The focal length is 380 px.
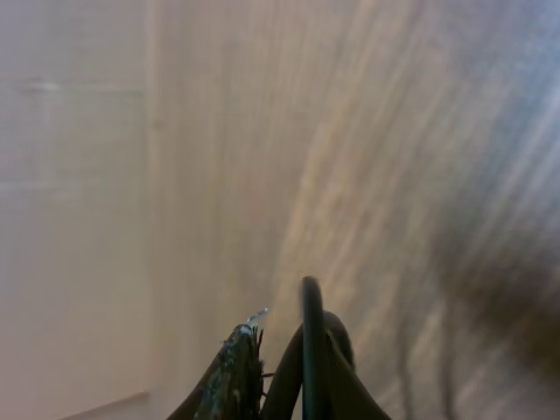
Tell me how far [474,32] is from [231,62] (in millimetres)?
172

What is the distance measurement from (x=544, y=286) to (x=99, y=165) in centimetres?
56.5

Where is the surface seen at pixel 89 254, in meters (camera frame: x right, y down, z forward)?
(-0.318, 0.075, 0.638)

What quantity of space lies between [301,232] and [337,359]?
0.127 metres

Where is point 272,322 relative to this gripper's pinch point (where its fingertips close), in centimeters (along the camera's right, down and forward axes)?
(-0.7, 3.9, 15.4)

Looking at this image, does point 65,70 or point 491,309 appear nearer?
point 491,309

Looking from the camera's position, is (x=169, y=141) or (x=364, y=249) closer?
(x=364, y=249)

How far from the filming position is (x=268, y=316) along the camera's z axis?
0.253 m

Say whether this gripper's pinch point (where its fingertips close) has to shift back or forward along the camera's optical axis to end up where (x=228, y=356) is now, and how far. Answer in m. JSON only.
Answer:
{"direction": "back", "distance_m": 0.020}

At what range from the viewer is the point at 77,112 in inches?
19.36

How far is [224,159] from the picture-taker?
0.280m

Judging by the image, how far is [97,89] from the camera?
0.484m

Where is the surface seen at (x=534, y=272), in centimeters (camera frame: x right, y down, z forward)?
(6.8, 1.7, 9.9)

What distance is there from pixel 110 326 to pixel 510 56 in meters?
0.829

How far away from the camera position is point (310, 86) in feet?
0.574

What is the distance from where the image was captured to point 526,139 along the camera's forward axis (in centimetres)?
9.6

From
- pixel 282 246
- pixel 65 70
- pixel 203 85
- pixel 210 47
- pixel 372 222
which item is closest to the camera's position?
pixel 372 222

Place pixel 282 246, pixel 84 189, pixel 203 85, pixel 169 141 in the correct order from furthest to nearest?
pixel 84 189 > pixel 169 141 > pixel 203 85 > pixel 282 246

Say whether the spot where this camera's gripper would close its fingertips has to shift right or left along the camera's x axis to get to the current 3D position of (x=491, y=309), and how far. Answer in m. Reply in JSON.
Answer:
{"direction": "right", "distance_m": 0.061}

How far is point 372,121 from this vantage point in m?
0.143

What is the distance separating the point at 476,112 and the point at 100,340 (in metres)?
0.850

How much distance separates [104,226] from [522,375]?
622mm

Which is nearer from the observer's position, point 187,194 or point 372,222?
point 372,222

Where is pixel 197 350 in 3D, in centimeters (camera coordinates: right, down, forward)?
(-9.4, 16.2, 43.8)

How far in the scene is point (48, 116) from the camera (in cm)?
47.9

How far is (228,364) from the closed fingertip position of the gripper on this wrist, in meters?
0.027

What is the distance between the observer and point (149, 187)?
0.556m
